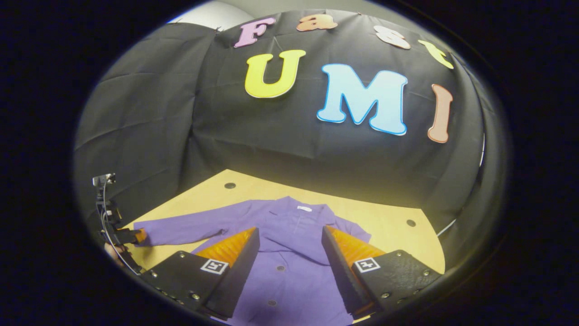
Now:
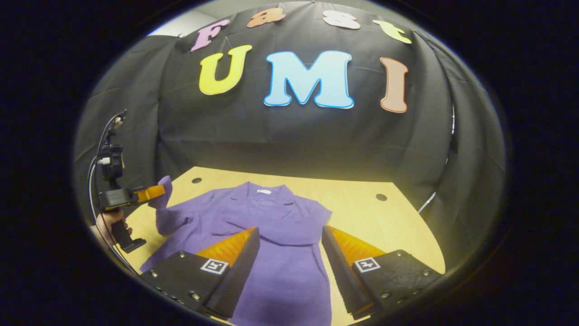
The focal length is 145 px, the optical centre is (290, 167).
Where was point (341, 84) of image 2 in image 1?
[397, 109]
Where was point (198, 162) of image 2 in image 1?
[232, 165]
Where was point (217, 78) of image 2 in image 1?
[266, 80]
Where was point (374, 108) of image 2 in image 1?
[421, 137]
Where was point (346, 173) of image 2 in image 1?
[383, 197]
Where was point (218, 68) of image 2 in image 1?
[267, 70]
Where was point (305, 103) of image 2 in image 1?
[360, 124]
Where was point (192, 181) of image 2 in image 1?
[225, 185]
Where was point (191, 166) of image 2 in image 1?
[223, 168]
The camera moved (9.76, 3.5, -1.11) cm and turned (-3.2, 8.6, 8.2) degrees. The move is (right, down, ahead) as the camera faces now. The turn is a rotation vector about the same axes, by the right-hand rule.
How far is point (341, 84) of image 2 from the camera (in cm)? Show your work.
Match in image 1: (397, 109)
Lens distortion: too large to triangulate
Depth ≈ 43.3 cm
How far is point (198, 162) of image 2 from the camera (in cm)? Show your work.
Match in image 1: (232, 165)
Lens distortion: too large to triangulate
Depth ≈ 72.1 cm
